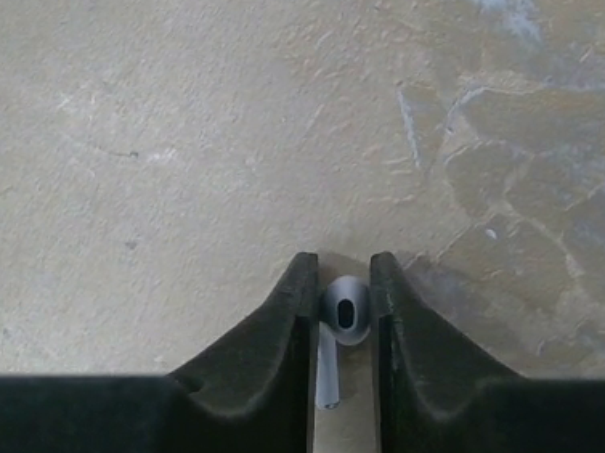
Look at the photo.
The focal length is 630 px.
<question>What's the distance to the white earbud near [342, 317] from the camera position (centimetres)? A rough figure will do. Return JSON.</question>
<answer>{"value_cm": 15}</answer>
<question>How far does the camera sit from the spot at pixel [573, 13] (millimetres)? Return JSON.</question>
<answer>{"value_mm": 142}</answer>
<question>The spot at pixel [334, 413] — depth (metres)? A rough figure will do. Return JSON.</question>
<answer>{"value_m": 0.16}</answer>
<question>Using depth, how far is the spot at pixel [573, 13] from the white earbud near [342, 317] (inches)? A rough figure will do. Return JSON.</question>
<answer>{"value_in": 4}</answer>
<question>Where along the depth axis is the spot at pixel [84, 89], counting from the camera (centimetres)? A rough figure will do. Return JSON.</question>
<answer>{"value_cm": 16}</answer>
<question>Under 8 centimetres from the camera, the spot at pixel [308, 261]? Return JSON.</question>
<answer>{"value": false}</answer>
